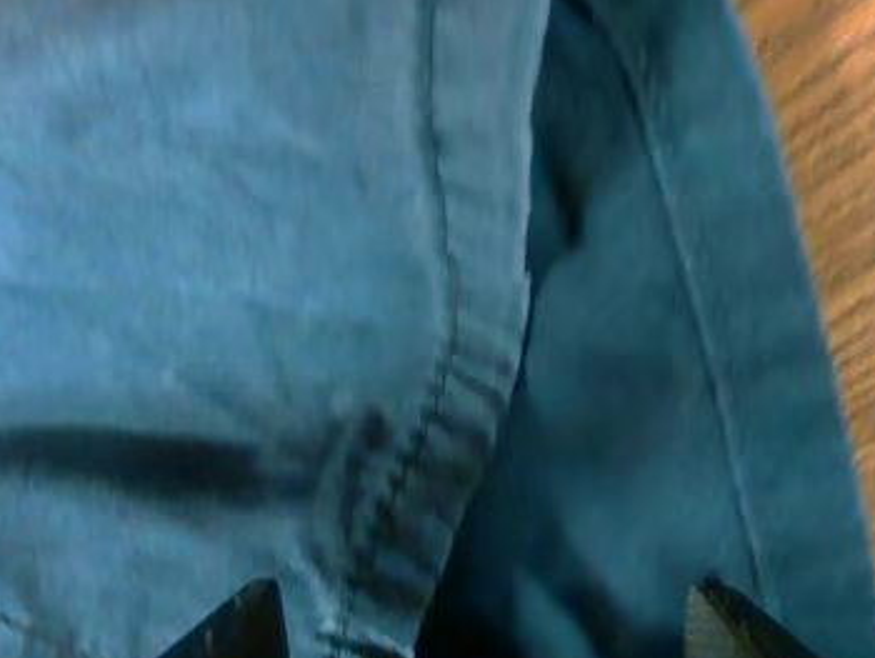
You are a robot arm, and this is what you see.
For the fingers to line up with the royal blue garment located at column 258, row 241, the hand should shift three centimetres left.
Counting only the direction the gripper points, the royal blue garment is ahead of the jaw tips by three centimetres.
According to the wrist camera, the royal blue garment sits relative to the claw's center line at four centimetres up.
